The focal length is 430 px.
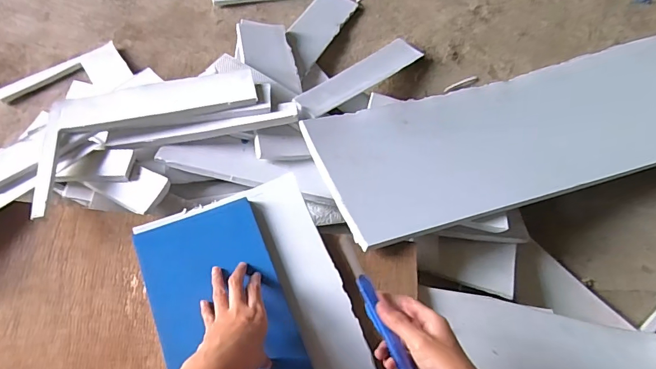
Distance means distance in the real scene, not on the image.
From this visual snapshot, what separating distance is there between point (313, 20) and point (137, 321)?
611 millimetres

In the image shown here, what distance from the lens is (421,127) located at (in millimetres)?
679

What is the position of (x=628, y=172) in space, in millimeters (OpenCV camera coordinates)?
(468, -15, 724)

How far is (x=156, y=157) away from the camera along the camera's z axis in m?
0.60

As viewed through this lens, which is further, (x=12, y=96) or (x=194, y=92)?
(x=12, y=96)

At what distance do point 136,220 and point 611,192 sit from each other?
2.351 feet

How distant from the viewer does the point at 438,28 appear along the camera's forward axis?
86.2cm

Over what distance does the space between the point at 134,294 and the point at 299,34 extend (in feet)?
1.76

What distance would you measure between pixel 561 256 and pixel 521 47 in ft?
1.31

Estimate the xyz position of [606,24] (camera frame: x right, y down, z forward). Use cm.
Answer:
(51.8, -29.7, 88.5)

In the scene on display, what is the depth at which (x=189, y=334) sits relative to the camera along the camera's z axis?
1.539 ft

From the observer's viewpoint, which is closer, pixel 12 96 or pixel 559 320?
pixel 559 320

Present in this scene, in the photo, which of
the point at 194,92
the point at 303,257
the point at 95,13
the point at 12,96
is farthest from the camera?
the point at 95,13

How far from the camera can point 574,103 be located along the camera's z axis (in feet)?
2.56

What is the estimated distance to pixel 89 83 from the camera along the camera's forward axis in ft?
2.45

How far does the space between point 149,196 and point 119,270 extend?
0.11m

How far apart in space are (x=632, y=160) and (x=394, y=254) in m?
0.43

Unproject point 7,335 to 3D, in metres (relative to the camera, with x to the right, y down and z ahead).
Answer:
(-0.381, 0.179, 0.467)

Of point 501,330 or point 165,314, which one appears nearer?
point 165,314

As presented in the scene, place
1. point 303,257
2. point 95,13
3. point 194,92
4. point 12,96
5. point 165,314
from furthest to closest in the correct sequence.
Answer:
point 95,13
point 12,96
point 194,92
point 303,257
point 165,314

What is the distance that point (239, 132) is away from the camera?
2.115 ft

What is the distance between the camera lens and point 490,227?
613 millimetres

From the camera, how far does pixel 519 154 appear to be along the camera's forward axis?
0.70 metres
